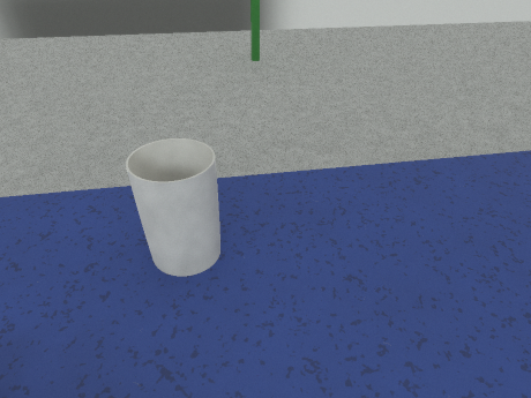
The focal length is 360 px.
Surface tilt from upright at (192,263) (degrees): 2
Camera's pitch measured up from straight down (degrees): 54
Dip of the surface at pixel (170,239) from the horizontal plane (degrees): 89
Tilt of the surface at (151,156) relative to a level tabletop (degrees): 90
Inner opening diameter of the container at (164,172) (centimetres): 5.6
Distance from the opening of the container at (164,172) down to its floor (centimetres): 8.0
